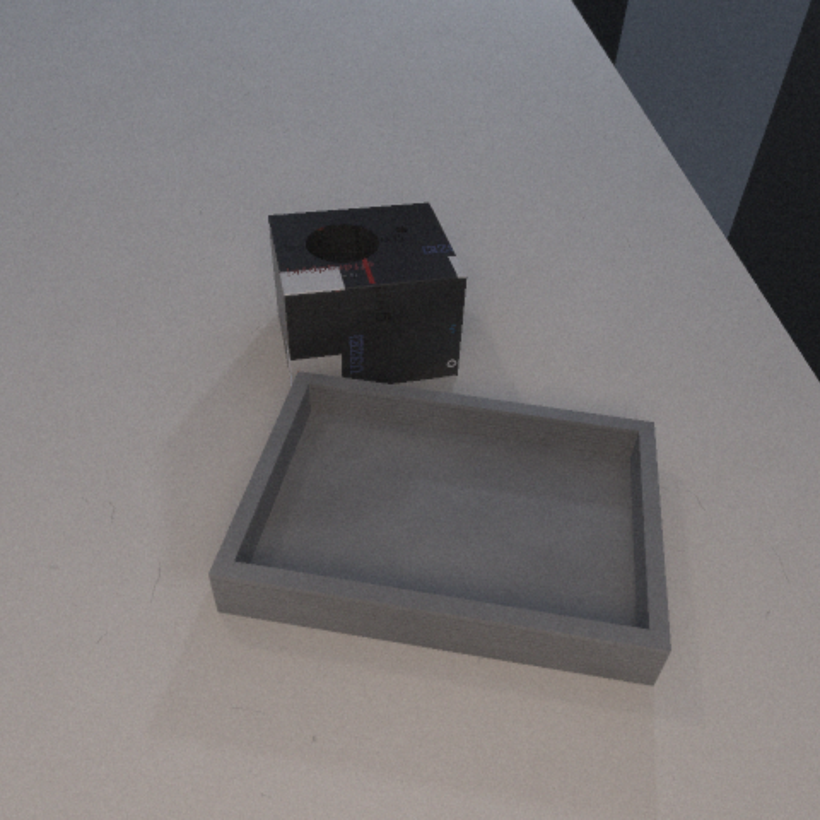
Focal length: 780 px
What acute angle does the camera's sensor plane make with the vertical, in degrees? 43
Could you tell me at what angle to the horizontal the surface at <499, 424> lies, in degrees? 90
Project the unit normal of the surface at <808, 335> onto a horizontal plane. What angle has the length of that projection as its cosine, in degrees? 0
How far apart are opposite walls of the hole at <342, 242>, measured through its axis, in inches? 1.2
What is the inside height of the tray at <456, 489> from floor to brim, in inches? 0.6
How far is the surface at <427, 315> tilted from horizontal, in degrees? 90
